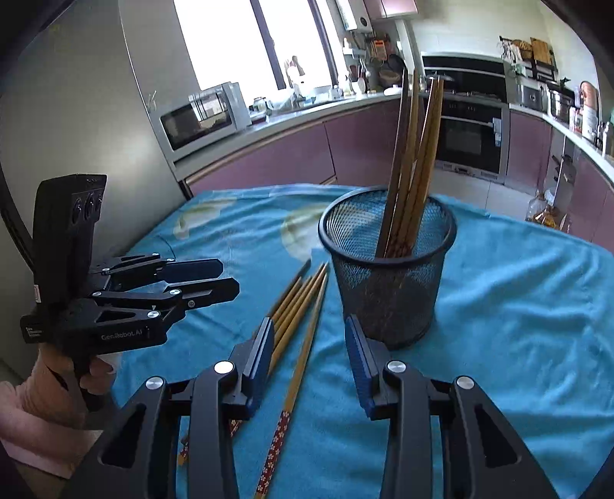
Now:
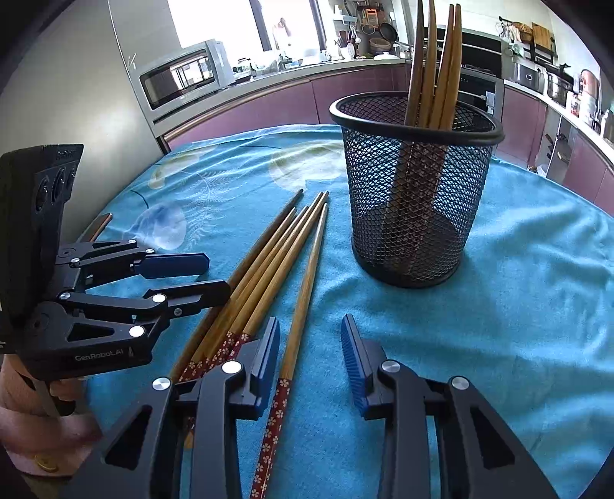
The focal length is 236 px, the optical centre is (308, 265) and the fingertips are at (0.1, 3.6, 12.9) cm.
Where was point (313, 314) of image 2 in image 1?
[310, 367]
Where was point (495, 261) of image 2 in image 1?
[460, 325]
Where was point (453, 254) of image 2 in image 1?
[423, 318]
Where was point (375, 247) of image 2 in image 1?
[359, 309]
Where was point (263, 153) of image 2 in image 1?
[277, 215]
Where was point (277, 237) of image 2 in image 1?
[286, 303]
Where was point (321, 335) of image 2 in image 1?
[316, 381]
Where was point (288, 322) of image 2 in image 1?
[291, 371]
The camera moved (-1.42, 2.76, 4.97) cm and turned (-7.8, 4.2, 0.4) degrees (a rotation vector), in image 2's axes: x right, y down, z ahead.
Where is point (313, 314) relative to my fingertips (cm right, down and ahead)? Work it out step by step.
In image 1: (310, 367)
Lens distortion: small
Without the rotation = (310, 367) rotated by (7.8, -4.2, -0.4) degrees = (294, 331)
Parallax in x = 294 - 313 = -19 px
Pixels from centre = 294 - 308 = -14 px
Depth = (focal length * move right - pixels from centre * move ahead) / parallax = (236 * (-1.42) - (-14) * 4.97) / (-19) = (-335.12 - (-69.58)) / (-19) = -265.54 / (-19) = 14.0 cm
Right of the camera = (x - centre x) * depth / focal length = (313 - 308) * 14.0 / 236 = 0.3 cm
Down from the camera = (y - centre y) * depth / focal length = (314 - 265) * 14.0 / 236 = 2.9 cm
From the fingertips = (right, down, depth) - fingertips = (0.3, 2.9, 14.0) - (0.1, 3.6, 12.9) = (0.2, -0.7, 1.1) cm
Between the fingers? maybe
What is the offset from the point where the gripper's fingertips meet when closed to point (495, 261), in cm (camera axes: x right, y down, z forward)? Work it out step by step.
In image 1: (460, 325)
Lens distortion: too large to triangulate
Depth by eye ≈ 12.5 cm
Right of the camera ≈ 13.0 cm
Down from the camera ≈ -0.3 cm
From the fingertips = (right, down, depth) - fingertips = (13.0, -0.3, 12.5) - (0.1, 3.6, 12.9) = (12.9, -3.9, -0.4) cm
Between the fingers? no
